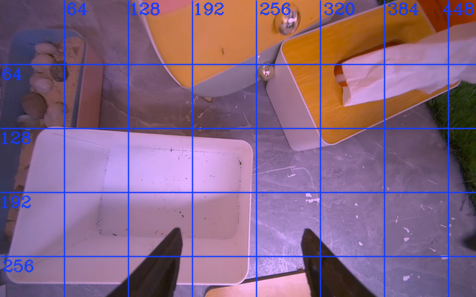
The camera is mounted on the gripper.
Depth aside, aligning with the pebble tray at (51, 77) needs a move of 26.0 cm to the left and 6.2 cm up.
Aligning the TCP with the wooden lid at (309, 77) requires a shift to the right.
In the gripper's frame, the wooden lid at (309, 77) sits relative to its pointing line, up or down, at 6.6 cm up.
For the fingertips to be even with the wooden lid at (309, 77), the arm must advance 14.2 cm.
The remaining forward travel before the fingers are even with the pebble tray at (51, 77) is 18.2 cm.
